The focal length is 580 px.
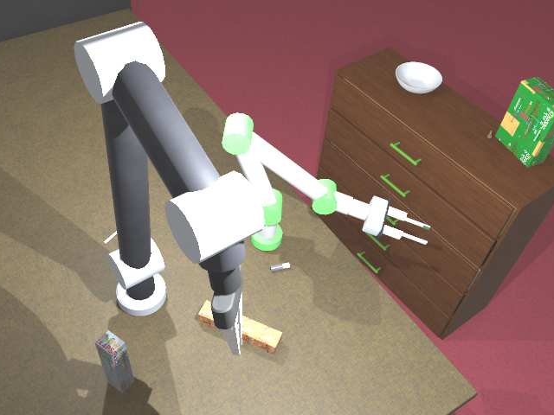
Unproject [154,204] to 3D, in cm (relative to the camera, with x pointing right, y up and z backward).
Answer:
(-34.6, 0.8, -161.1)

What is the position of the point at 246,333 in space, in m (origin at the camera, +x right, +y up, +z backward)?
(-0.071, -0.290, -1.324)

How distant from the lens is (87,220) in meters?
1.55

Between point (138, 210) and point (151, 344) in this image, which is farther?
point (151, 344)

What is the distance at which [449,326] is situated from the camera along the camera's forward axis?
229.3 centimetres

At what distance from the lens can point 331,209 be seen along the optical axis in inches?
58.83

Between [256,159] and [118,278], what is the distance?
1.377 feet

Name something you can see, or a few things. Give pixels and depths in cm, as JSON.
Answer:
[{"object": "box", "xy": [115, 361], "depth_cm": 113.7}]

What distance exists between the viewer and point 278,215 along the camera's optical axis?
1.43 metres

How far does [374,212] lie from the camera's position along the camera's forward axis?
1488 mm

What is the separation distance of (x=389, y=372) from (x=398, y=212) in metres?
0.41

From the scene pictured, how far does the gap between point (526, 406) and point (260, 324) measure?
1394 millimetres

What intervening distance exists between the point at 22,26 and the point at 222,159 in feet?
3.26

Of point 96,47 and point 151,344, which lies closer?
point 96,47

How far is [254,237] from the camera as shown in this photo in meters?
1.52

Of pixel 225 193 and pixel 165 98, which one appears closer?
pixel 225 193

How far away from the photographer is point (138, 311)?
135.2 cm

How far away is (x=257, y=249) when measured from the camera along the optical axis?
153.4cm
